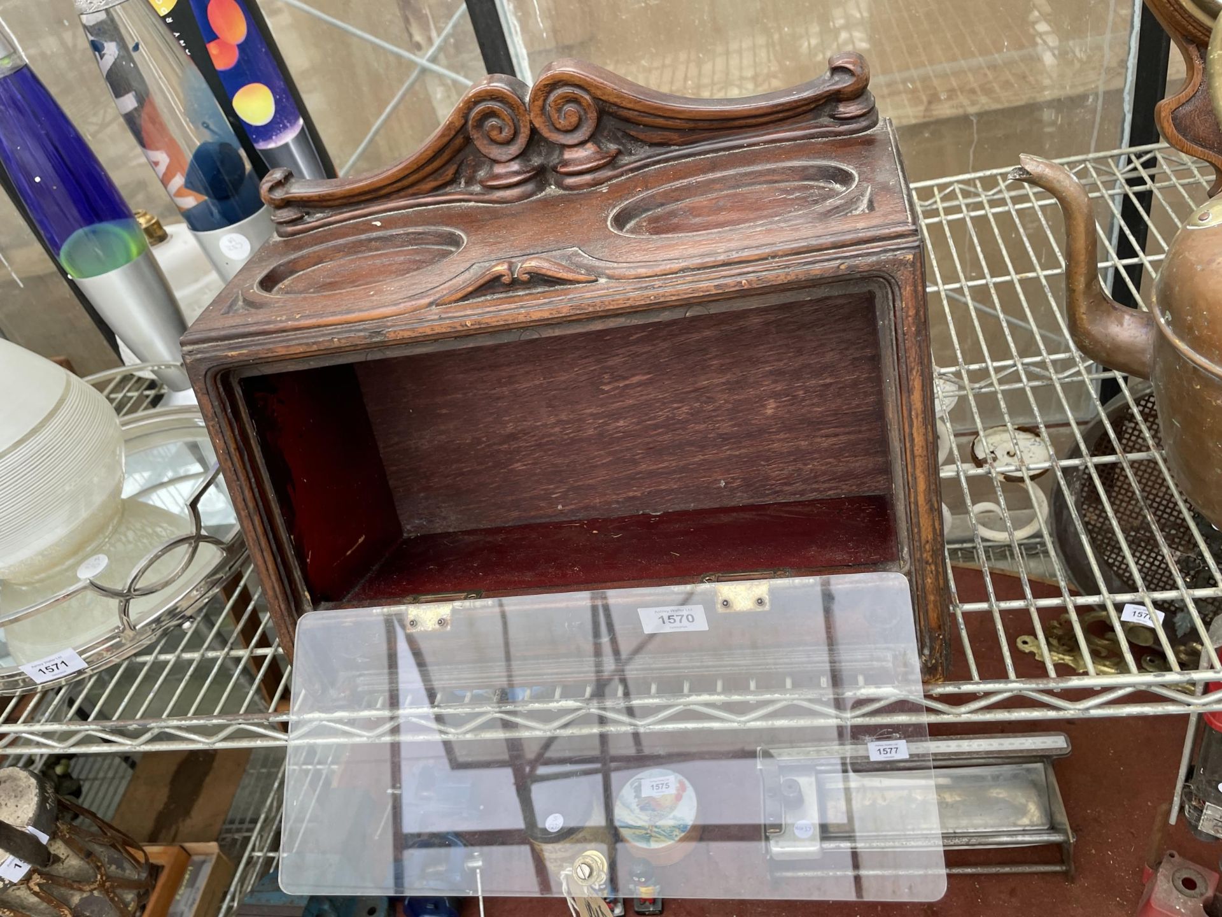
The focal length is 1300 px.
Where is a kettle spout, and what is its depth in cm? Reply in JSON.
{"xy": [1083, 285], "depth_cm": 70.4}
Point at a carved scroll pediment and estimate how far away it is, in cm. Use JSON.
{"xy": [569, 141], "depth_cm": 73.9}
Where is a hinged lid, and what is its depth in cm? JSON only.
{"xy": [617, 745], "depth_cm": 72.2}
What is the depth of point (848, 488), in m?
0.83
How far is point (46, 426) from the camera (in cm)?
75.5
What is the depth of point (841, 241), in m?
0.62
